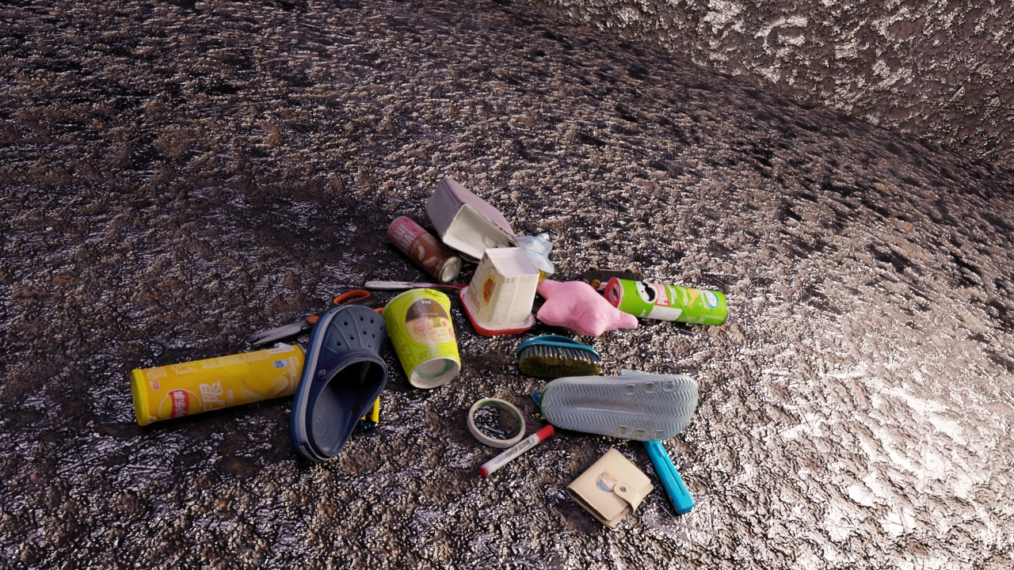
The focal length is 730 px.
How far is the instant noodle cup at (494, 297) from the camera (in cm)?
123.6
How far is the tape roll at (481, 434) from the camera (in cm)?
106.9
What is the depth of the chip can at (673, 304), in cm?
139.1
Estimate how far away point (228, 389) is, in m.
0.920
